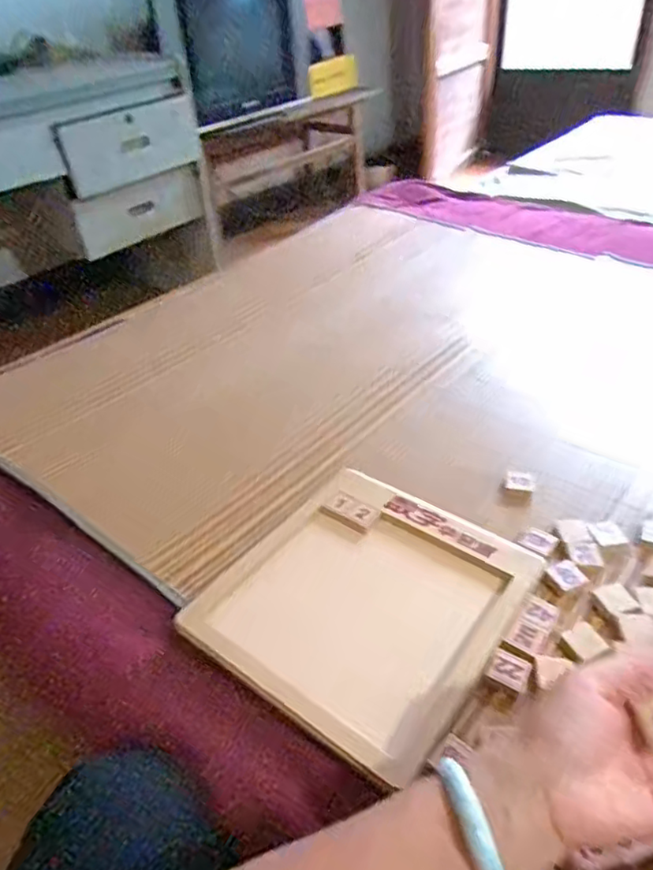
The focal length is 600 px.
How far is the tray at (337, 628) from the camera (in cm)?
52.8
